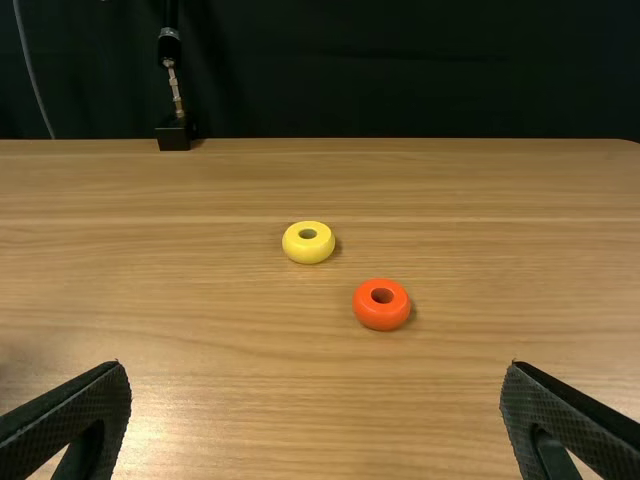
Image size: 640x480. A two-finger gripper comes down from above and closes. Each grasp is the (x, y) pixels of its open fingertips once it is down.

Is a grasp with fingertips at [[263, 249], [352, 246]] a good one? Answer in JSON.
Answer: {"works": true}

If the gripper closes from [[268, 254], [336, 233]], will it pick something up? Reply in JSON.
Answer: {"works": true}

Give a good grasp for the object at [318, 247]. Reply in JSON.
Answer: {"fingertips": [[271, 249], [344, 247]]}

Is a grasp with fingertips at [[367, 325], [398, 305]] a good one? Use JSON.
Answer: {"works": false, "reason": "too_narrow"}

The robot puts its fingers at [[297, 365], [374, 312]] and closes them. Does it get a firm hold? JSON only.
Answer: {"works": false, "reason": "finger_hits_object"}

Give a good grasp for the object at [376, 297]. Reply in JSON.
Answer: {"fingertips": [[339, 305], [422, 318]]}

